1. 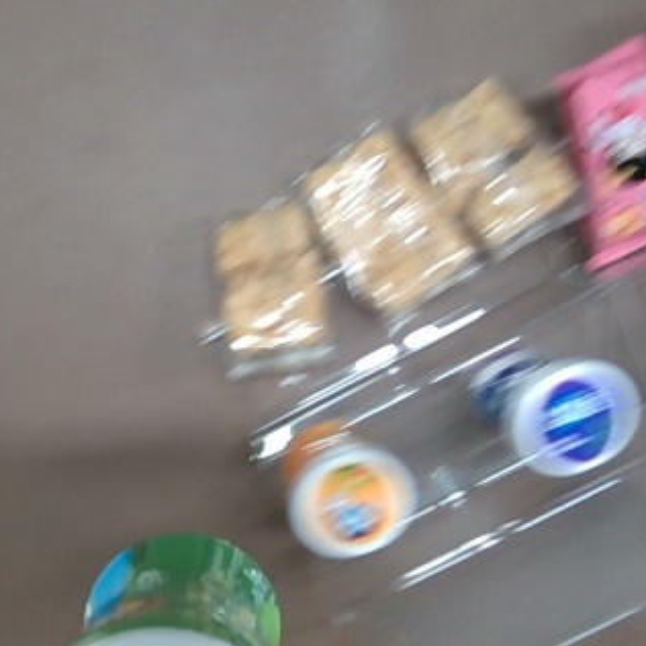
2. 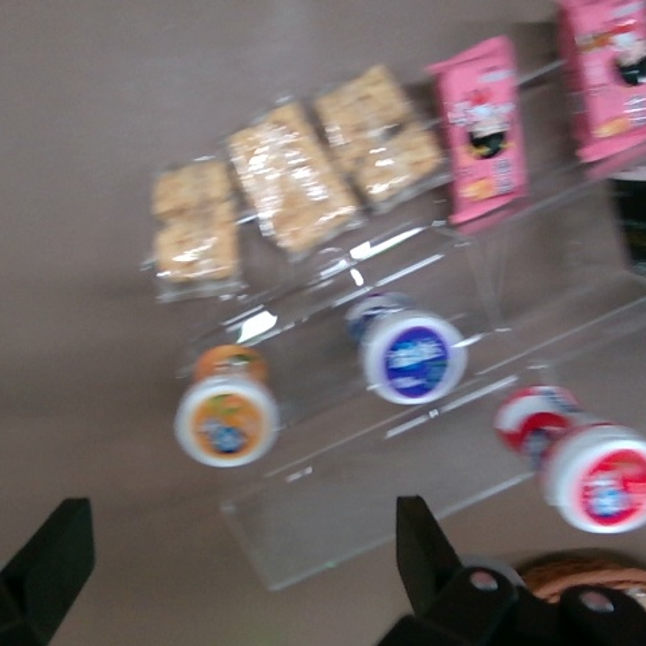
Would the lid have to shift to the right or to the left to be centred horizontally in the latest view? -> right
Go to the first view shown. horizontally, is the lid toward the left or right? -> right
